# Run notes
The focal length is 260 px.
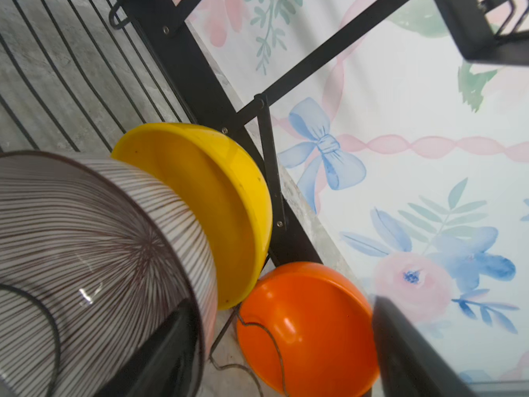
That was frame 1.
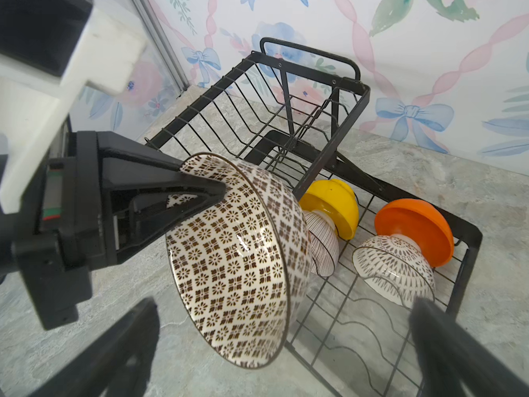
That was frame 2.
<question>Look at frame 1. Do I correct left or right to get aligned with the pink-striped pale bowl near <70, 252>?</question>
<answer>Left</answer>
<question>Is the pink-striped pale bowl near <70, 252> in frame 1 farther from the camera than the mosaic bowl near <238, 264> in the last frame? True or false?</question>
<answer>False</answer>
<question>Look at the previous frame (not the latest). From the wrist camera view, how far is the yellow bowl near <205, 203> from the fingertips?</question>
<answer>2.6 inches</answer>
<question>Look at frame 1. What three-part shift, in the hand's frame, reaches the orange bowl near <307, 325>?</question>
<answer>Right 0.8 inches, down 4.8 inches, forward 3.0 inches</answer>
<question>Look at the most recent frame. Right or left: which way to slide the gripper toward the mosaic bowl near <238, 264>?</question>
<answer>Left</answer>
